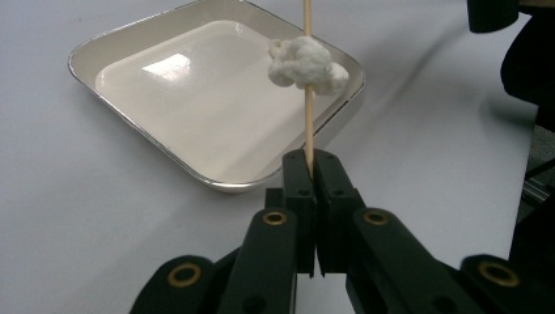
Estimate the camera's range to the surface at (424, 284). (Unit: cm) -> Somewhere near 5.0 cm.
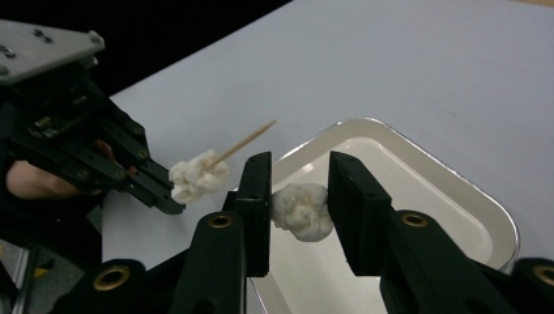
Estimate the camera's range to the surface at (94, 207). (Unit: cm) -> Somewhere near 29.5 cm.
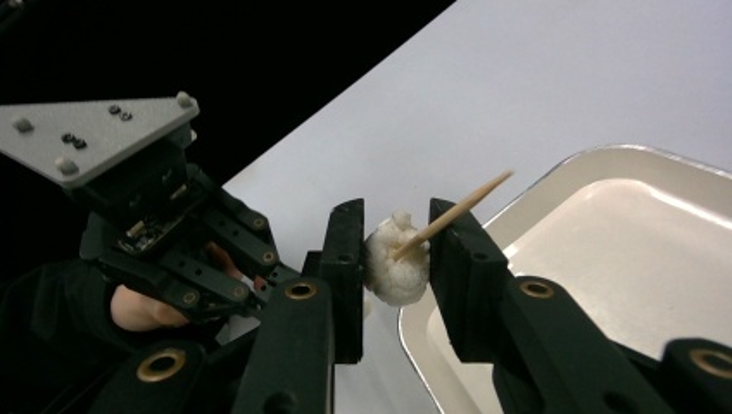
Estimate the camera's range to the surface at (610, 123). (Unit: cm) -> Somewhere near 21.9 cm.
